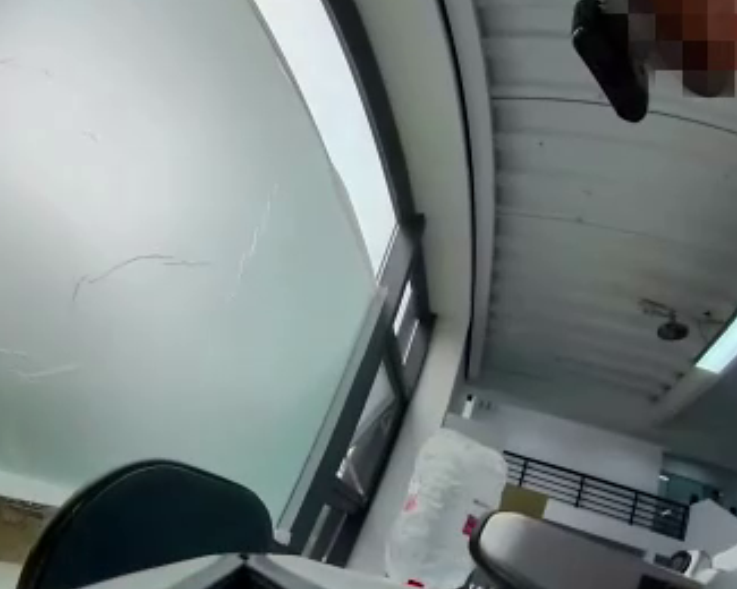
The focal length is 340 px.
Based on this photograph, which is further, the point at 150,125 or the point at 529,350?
the point at 529,350

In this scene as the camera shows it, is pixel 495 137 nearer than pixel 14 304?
No

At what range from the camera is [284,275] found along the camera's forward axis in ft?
3.186

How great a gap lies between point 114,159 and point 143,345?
34.4 centimetres

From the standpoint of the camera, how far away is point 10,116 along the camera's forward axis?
0.309m

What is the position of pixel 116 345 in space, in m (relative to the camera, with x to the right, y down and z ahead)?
(-0.431, 0.071, 0.485)

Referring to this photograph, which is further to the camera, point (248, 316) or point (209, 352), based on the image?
point (248, 316)

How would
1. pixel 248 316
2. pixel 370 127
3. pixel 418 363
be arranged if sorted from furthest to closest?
pixel 418 363 → pixel 370 127 → pixel 248 316

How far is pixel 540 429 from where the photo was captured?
6542 millimetres

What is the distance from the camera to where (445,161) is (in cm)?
170.4

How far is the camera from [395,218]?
1927mm

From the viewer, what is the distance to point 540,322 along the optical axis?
9.009 ft

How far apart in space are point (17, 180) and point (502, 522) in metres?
0.633

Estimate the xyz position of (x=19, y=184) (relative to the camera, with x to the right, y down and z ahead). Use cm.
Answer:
(-46.2, -19.9, 32.9)

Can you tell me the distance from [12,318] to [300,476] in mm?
1145

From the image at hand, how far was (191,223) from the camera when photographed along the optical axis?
646mm

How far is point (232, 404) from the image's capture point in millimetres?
792

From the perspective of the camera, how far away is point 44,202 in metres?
0.366

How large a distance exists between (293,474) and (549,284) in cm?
210.9

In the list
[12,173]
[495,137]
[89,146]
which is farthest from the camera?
[495,137]

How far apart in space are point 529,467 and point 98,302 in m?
7.975

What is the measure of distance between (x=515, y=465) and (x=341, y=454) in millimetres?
6849

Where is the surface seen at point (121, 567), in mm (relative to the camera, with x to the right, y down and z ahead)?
(-210, 247, 188)
